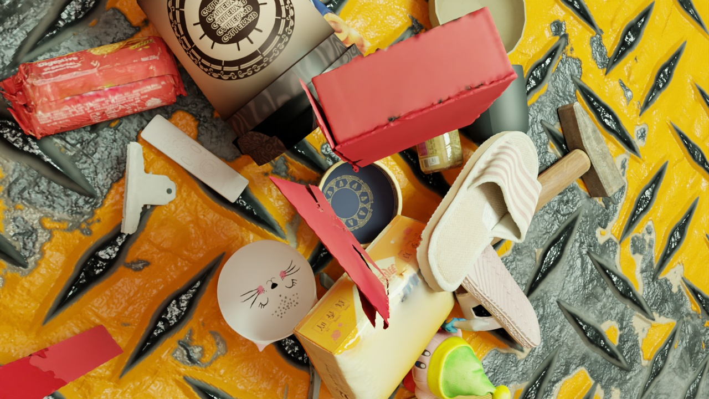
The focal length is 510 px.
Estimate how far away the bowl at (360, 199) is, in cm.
64.4
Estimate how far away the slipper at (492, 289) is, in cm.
70.1
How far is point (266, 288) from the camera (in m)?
0.573
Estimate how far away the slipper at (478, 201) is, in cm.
61.0
